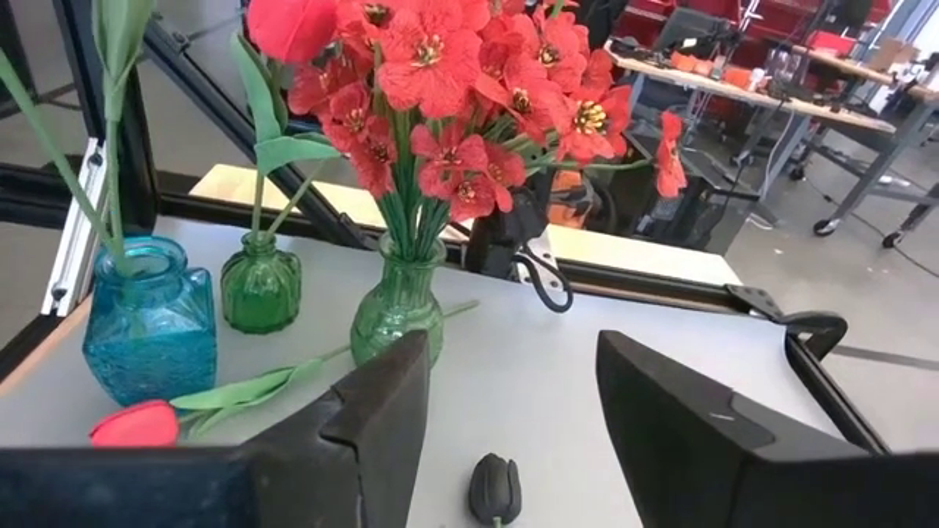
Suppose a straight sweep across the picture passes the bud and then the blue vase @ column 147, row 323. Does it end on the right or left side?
Left.

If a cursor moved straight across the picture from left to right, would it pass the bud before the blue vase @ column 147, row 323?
No.

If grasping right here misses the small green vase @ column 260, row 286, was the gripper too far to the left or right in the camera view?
Right.

